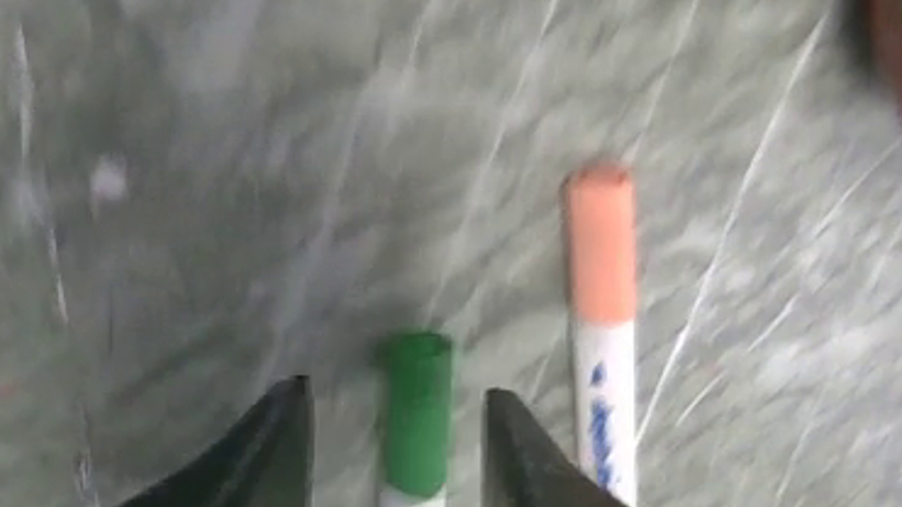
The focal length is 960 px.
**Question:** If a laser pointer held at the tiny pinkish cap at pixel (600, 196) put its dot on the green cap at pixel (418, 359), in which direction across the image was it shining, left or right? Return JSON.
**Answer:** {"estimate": "left"}

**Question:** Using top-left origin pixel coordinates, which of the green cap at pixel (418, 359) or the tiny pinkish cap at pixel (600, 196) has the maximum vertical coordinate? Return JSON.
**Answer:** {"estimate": "the green cap"}

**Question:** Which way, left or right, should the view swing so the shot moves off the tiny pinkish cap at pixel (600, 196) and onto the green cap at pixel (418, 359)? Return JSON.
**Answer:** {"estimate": "left"}

